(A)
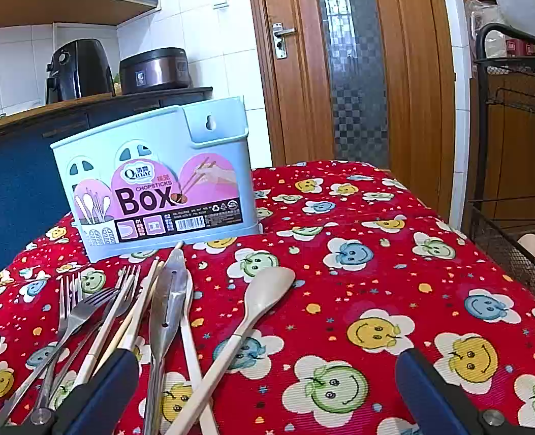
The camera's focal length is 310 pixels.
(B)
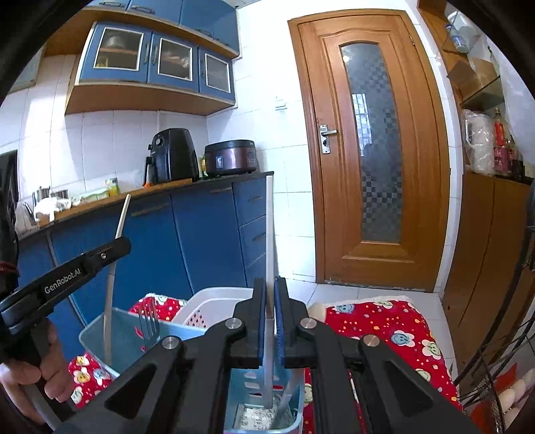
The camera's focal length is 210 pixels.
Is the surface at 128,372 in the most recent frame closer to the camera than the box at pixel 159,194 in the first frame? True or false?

true

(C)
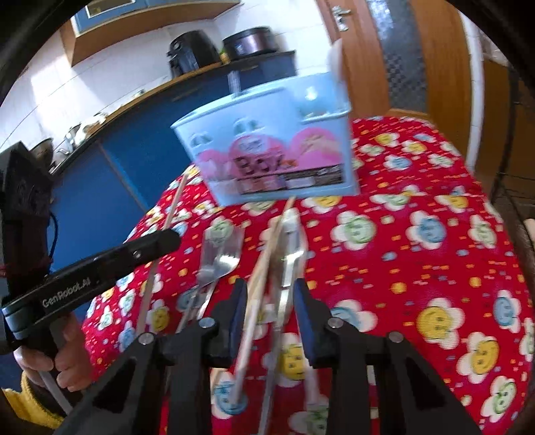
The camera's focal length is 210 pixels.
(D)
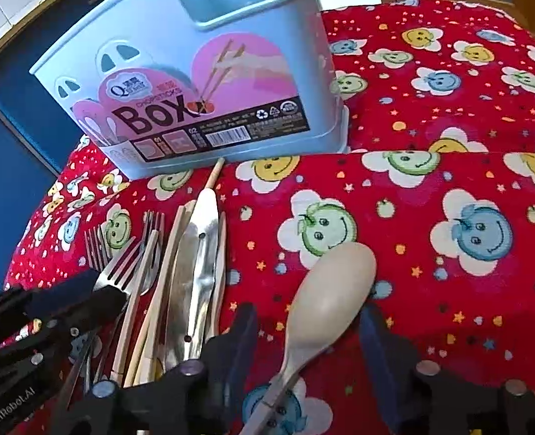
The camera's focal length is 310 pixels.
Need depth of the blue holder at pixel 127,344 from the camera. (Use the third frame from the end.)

0.156 m

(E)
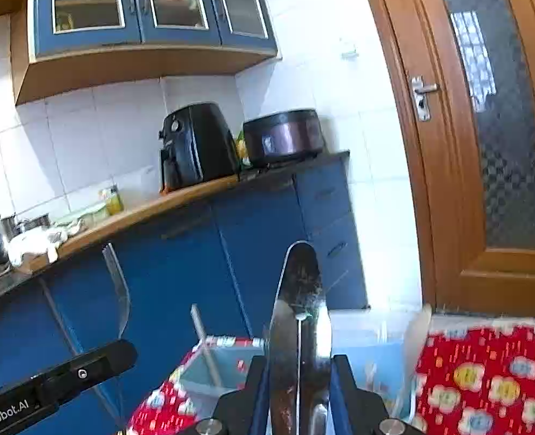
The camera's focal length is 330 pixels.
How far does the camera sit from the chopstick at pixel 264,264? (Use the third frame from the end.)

0.178 m

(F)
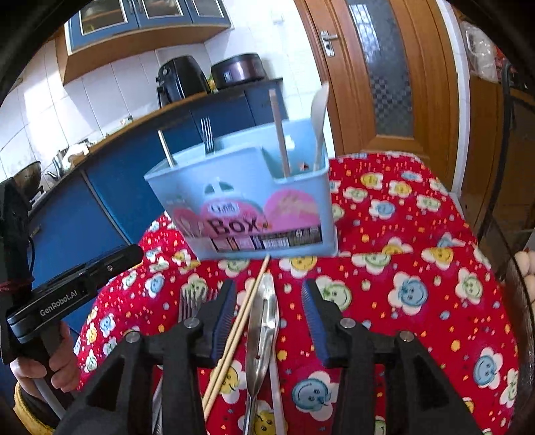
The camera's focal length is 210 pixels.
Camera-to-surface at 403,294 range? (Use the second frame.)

1.084 m

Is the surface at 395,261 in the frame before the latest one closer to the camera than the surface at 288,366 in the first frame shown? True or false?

false

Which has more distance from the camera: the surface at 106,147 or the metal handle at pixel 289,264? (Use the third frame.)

the surface at 106,147

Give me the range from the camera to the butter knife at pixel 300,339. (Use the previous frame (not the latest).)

0.113 m

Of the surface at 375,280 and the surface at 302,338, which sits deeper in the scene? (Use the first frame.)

the surface at 375,280

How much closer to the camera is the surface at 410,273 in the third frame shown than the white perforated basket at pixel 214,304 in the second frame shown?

0.154 m

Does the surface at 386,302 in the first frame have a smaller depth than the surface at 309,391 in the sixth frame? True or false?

false

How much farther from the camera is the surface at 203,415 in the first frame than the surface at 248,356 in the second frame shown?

0.050 m

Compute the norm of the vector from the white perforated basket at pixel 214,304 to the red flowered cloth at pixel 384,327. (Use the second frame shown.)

0.264 m

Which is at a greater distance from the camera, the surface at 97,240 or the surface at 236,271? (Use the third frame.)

the surface at 97,240

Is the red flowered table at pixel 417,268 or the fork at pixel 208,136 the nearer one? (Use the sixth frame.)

the red flowered table

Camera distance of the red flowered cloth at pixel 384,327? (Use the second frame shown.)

0.252 m

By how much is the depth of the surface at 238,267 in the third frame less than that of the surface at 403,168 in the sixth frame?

0.096 m

